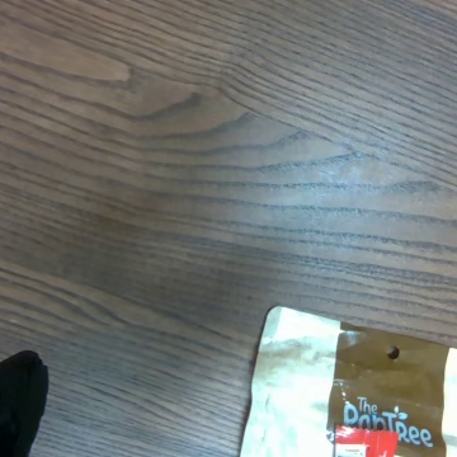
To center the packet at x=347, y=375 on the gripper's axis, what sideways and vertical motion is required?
2.1 in right, 4.5 in down
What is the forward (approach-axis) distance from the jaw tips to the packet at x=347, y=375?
4.4 in
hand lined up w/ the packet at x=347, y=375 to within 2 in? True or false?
false
